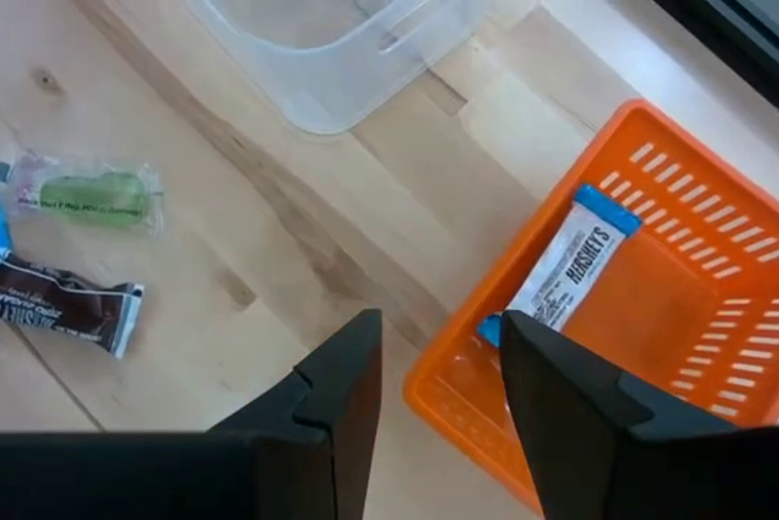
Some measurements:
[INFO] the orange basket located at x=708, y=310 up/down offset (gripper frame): 4.8 cm down.
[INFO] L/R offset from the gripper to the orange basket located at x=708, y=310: 13.3 cm right.
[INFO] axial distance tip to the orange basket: 10.7 cm.
